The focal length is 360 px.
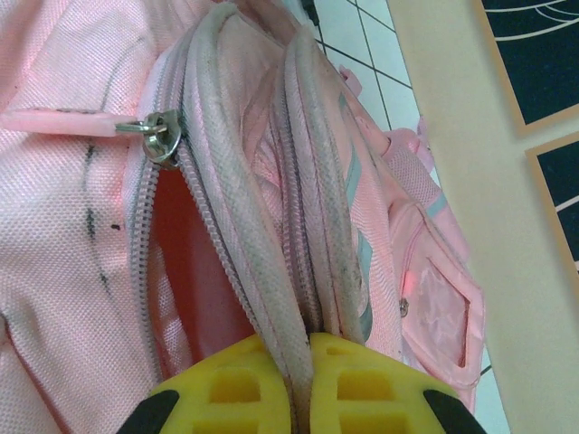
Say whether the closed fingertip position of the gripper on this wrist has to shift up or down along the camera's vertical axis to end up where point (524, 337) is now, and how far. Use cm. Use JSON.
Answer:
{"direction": "down", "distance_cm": 11.8}

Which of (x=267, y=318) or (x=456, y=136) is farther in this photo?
(x=456, y=136)

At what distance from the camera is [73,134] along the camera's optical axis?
0.287 feet

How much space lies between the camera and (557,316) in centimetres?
43.6

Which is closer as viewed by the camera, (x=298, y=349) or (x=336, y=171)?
(x=298, y=349)

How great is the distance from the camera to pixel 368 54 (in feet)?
1.538

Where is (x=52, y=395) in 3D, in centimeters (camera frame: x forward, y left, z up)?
(9.4, 6.3, -4.7)

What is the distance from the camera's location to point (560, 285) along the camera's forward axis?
0.434 metres

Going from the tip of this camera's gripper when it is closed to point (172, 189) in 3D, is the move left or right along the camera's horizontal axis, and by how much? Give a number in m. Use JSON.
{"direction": "left", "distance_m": 0.033}

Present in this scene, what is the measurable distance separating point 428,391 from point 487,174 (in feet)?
1.665

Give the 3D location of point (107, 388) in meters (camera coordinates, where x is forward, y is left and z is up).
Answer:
(0.096, 0.049, -0.046)

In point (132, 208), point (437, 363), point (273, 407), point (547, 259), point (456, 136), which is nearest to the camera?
point (273, 407)

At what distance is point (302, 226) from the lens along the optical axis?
9.2cm

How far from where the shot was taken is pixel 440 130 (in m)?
0.535

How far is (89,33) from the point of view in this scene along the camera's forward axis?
10.6cm

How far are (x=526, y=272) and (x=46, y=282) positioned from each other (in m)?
0.525

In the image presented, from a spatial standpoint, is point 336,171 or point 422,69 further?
point 422,69

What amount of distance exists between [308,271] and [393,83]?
0.475m

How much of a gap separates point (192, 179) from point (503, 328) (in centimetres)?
52.7

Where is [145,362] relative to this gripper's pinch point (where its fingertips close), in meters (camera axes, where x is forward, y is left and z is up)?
(0.005, 0.042, -0.005)

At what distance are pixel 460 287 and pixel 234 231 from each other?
1.023 feet

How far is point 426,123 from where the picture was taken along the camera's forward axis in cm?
54.4

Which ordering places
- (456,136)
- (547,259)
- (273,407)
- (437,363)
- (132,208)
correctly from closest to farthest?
1. (273,407)
2. (132,208)
3. (437,363)
4. (547,259)
5. (456,136)

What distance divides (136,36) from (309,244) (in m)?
0.084

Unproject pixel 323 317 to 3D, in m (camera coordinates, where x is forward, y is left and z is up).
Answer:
(0.091, -0.009, -0.025)

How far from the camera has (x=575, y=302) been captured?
423 mm

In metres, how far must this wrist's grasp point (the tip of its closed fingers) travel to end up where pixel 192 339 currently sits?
0.034
